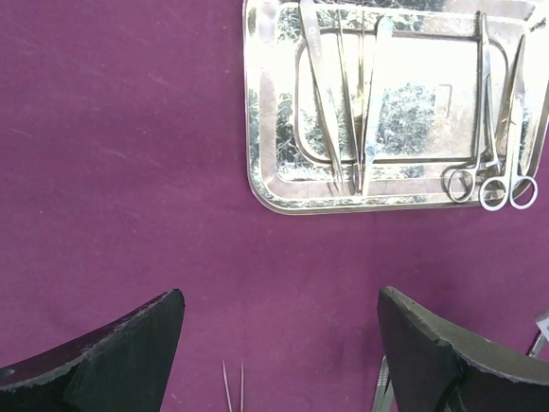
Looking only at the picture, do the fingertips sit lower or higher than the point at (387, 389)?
Higher.
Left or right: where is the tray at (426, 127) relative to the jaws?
Right.
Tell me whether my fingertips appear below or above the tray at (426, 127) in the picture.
Below.
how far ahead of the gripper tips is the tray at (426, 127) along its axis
Approximately 174 mm.
